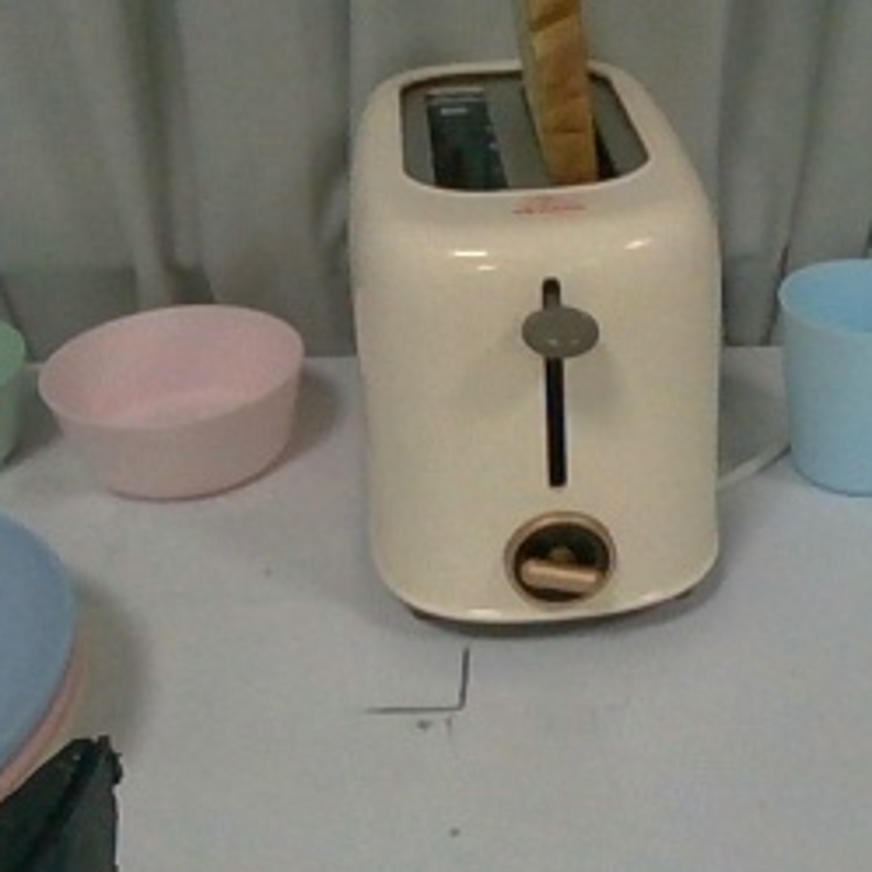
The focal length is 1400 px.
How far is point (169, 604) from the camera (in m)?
0.541
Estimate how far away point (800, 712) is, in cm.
47.5
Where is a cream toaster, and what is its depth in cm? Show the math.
Position in the image: (537, 320)
Opposite edges: (357, 353), (720, 329)
Size in pixels = √((720 − 357)² + (353 − 329)²) = 364 px
Actual size ≈ 12.5 cm
Depth = focal length × actual size / size in pixels = 1400 × 12.5 / 364 = 48.1 cm
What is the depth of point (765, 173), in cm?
65.8
